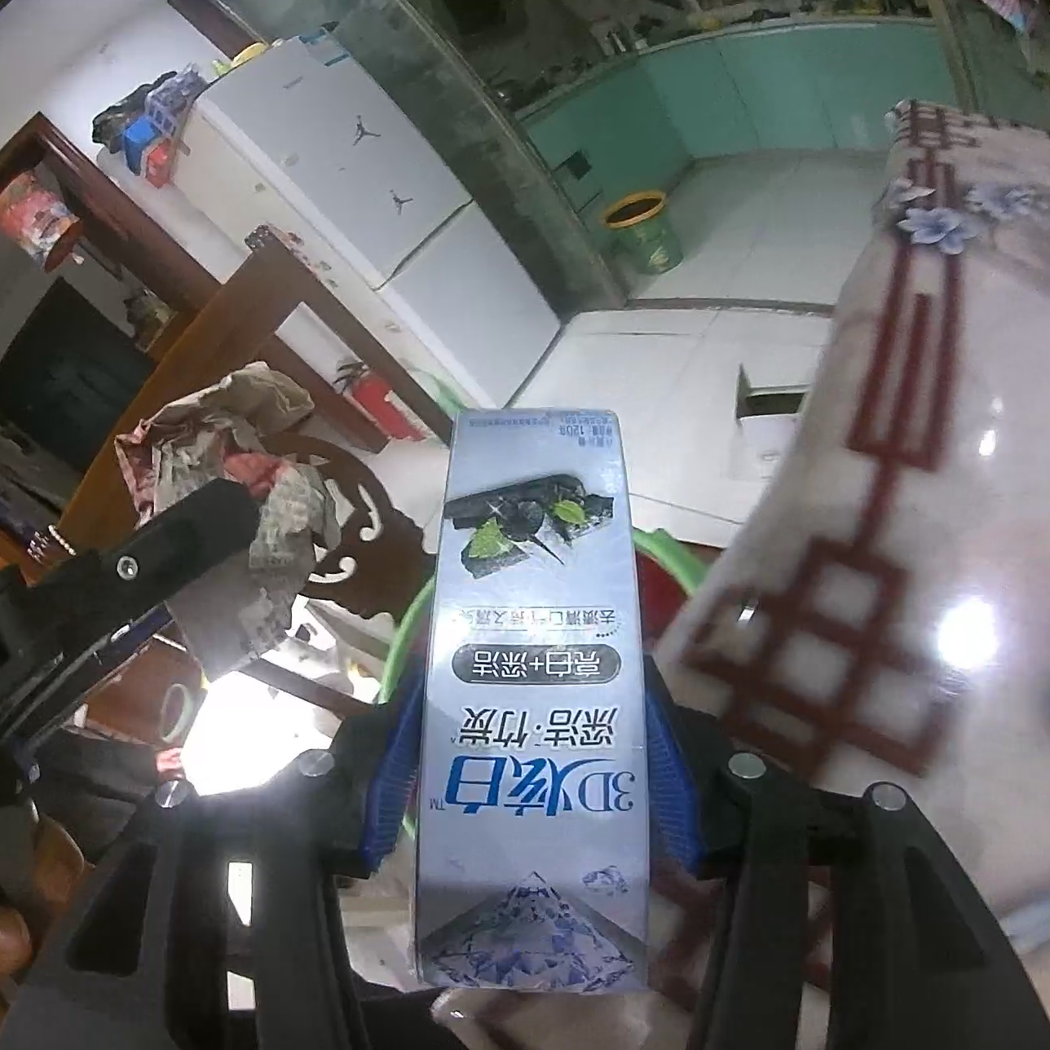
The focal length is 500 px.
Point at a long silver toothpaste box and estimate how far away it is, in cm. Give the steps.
Position in the image: (536, 584)
Edges: (424, 700), (645, 700)
Span in the image = 645 − 424 = 221 px
True span ≈ 4.7 cm
Depth = focal length × true span / span in the image = 500 × 4.7 / 221 = 10.6 cm
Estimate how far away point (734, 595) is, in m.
0.179
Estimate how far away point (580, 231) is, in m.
1.414
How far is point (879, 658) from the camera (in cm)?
13.2
